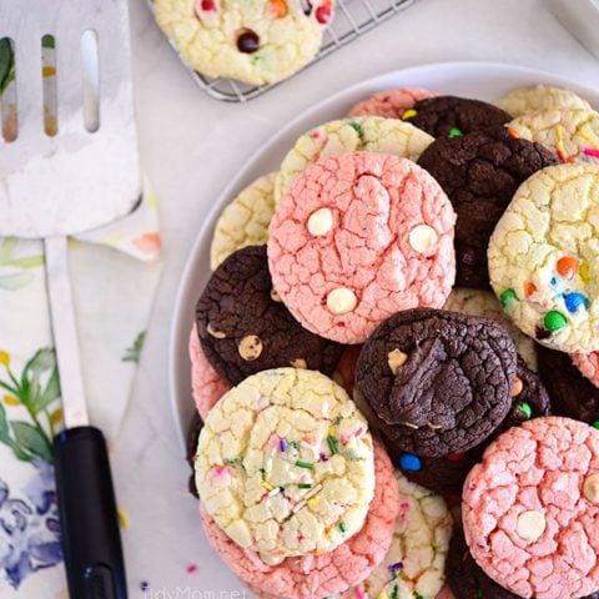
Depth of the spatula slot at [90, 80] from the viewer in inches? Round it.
Approximately 24 in
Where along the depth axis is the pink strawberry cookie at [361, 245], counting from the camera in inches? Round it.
Approximately 21 in
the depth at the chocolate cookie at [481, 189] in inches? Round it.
Approximately 22 in
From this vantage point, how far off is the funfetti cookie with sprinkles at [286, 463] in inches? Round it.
Approximately 21 in
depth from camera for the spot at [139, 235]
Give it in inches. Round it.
Approximately 24 in
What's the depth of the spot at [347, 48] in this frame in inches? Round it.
Approximately 25 in
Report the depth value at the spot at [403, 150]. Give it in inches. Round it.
Approximately 22 in
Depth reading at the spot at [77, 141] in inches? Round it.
Approximately 24 in
